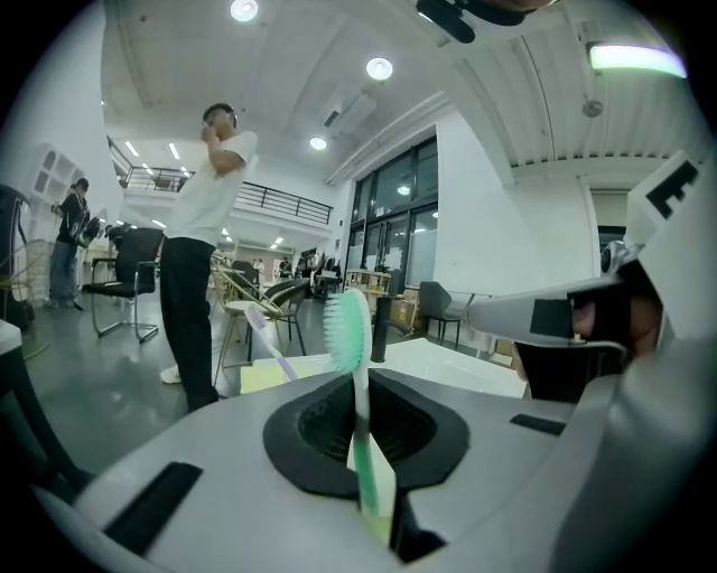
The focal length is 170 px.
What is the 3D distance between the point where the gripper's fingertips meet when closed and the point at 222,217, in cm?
97.0

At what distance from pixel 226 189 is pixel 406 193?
4.035 m

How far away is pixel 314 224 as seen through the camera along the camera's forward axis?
18.022 ft

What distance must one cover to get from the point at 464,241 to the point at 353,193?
425.3 centimetres

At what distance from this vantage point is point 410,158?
11.878 feet

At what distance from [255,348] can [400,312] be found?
1851 millimetres

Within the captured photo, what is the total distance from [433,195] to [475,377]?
354.7 centimetres

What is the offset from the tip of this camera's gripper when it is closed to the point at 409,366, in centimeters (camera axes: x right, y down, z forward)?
(12.7, 17.0, 31.6)

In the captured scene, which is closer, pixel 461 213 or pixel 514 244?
pixel 514 244

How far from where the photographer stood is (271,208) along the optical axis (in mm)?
4708

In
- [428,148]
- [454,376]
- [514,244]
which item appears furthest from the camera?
[428,148]

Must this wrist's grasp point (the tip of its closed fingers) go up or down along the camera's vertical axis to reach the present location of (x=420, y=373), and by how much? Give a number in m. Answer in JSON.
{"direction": "down", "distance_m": 0.178}

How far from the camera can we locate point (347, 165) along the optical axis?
15.385ft

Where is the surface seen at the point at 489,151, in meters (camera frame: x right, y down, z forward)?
(1.421, -1.478, 1.289)

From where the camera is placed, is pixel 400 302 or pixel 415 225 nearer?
pixel 400 302

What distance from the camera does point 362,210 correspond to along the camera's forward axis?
5.104 meters

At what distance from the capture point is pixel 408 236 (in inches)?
142.63

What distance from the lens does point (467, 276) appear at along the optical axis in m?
2.280

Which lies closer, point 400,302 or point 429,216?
point 400,302

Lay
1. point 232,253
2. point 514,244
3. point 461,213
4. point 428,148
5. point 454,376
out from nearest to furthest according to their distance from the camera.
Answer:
1. point 454,376
2. point 514,244
3. point 461,213
4. point 428,148
5. point 232,253

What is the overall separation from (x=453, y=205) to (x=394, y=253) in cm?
175.9

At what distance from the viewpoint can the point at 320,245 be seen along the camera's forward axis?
618.9cm

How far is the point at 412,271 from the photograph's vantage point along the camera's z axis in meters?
3.555

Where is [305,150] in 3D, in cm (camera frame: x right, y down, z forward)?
(-176.8, -436.8, 445.6)

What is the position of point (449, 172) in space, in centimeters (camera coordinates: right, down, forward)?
(161.1, -202.5, 249.2)

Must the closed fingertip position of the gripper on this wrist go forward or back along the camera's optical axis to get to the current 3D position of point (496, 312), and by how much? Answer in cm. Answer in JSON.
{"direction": "back", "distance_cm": 2.1}

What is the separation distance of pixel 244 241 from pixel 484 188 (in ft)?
21.053
